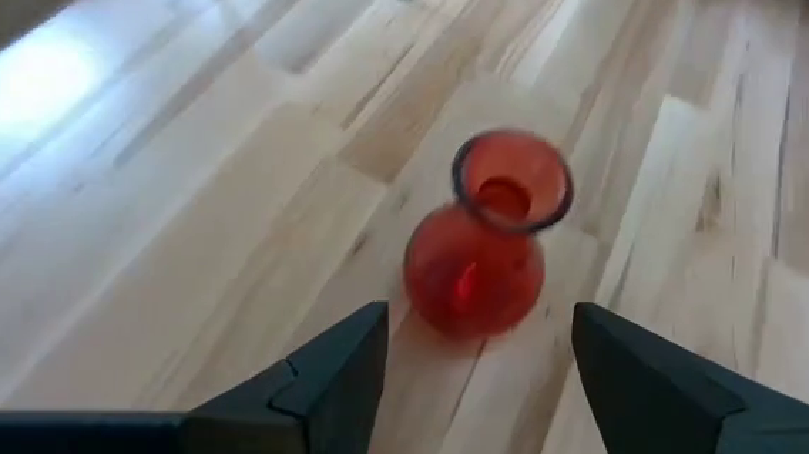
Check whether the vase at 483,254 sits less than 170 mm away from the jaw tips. yes
